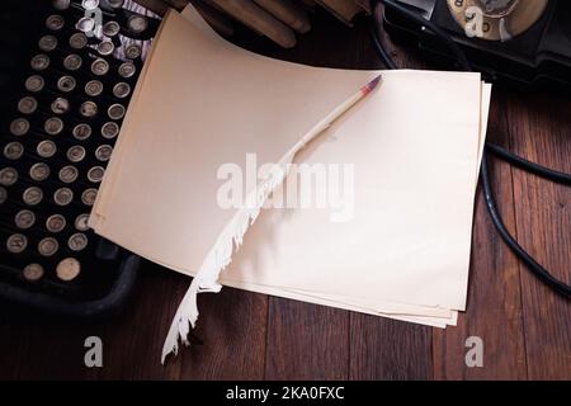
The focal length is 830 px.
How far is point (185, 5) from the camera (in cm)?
71.0
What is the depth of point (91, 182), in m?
0.661
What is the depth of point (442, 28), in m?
0.652
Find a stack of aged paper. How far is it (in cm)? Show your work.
Pixel: (265, 126)
Opposite edges: (117, 145), (471, 213)
Apparent size = sqrt((471 - 117)**2 + (213 - 145)**2) = 360 px
Actual size ~ 29.0 cm
Depth = focal length * actual size / apparent size = 830 * 29.0 / 360 = 66.9 cm
